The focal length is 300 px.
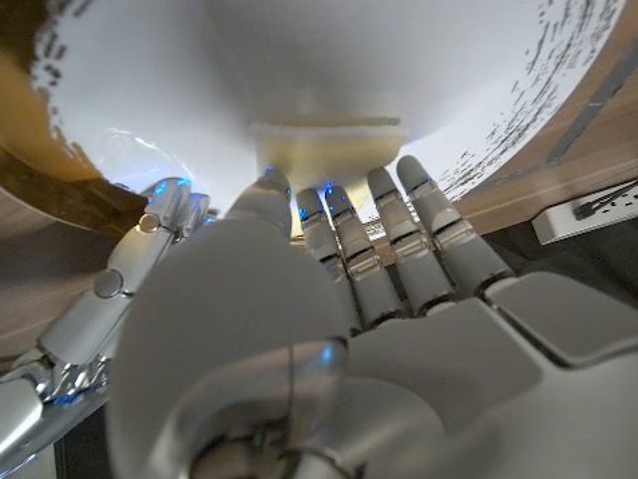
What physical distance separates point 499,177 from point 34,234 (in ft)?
1.156

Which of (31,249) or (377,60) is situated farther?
(31,249)

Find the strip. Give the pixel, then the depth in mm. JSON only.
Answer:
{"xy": [597, 209], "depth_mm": 390}

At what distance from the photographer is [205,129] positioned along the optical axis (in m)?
0.129

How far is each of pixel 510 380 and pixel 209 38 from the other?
0.118 m

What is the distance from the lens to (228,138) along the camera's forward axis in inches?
5.33

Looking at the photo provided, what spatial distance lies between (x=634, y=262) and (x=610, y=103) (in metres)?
0.412

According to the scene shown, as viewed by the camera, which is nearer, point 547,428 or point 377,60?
point 547,428

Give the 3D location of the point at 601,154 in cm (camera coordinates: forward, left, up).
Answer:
(27.7, -28.9, 8.0)

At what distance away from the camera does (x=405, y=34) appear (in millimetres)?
108

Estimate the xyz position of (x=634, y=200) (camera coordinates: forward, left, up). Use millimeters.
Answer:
(395, -468, 54)

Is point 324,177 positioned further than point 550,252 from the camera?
No

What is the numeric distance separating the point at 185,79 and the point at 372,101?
0.074 meters

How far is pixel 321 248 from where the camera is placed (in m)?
0.121

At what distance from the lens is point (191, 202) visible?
16.5cm

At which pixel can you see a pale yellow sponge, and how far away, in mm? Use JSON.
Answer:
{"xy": [331, 143], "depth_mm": 136}

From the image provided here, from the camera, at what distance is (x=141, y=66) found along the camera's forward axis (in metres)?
0.107

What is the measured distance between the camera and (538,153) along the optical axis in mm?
242

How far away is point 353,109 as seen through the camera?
13.4 cm
